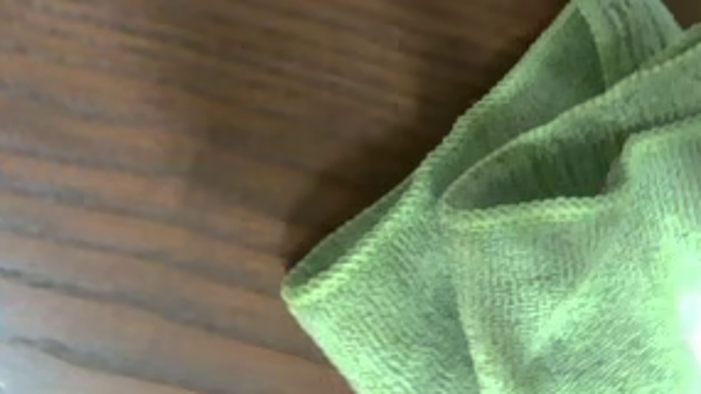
Question: How far from the camera would you say pixel 424,25 is? A rough figure will do. Tell me briefly.
Answer: About 0.21 m from the camera.

Question: Depth of pixel 480,116 from the viewer? A rough figure will do. Answer in a sentence.
Answer: That's 0.20 m.

Question: Compute the depth of pixel 483,291 in camera coordinates. A rough figure will do. Answer in a sentence.
Answer: Pixel 483,291 sits about 0.18 m away.

Question: 0.09 m — is pixel 611,318 closer than that to the camera?
Answer: nope

Question: how far away is pixel 188,35 from pixel 424,25
A rough figure will do. Answer in a sentence.
Answer: That's roughly 0.06 m.

